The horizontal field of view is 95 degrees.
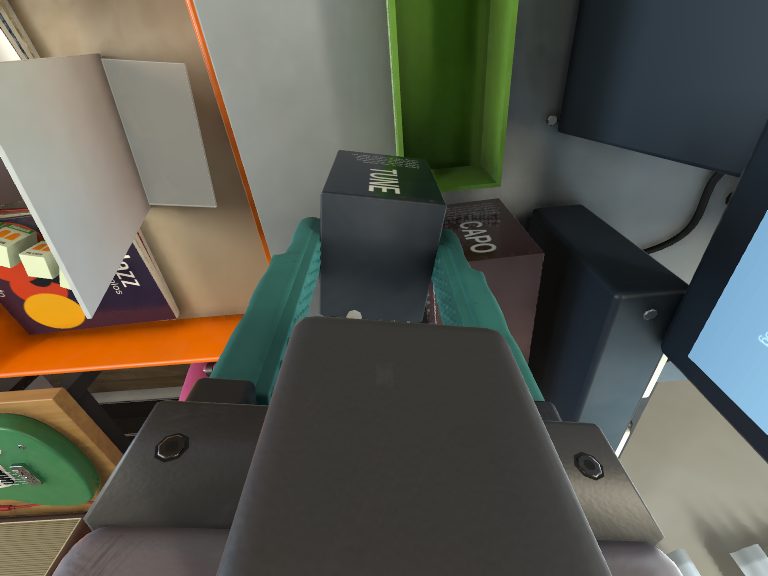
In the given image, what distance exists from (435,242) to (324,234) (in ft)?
0.150

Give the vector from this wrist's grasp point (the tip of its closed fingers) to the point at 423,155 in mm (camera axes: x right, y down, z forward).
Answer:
(34, -83, 115)

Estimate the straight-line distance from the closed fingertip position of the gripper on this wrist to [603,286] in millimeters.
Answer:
144

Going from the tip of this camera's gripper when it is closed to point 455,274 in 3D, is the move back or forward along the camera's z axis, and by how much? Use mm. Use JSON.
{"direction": "back", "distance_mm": 37}

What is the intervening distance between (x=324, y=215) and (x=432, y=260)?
0.049 m

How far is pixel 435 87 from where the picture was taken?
0.256 m

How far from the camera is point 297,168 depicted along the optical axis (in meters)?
0.289

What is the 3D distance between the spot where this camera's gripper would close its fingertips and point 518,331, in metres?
0.148

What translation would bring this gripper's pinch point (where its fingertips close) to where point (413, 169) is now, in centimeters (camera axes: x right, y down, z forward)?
(1.7, -3.5, 0.7)

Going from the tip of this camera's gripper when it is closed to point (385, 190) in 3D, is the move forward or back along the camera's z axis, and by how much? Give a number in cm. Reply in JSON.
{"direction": "back", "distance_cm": 2.4}

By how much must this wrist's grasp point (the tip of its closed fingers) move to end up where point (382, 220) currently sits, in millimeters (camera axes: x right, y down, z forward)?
(2, -4, -27)

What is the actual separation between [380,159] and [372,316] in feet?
0.268

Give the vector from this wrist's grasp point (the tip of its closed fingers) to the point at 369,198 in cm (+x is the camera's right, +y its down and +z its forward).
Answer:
(-0.3, -1.1, -3.1)

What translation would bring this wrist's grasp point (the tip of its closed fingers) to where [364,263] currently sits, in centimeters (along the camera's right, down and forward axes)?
(-0.5, 1.2, -1.6)

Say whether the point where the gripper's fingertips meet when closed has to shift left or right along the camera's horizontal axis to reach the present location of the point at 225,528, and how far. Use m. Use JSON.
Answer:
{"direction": "left", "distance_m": 0.018}

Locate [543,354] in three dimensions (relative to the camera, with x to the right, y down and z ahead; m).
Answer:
(0.140, 0.058, 0.311)

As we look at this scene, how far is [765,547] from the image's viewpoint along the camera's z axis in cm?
102.5

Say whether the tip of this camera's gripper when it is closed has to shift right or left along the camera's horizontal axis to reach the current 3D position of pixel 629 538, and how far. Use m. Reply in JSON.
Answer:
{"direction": "right", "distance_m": 0.038}

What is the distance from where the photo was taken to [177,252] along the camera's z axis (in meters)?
0.626

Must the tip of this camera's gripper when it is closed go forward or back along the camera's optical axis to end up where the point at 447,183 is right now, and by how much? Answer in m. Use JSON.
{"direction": "forward", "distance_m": 0.090}
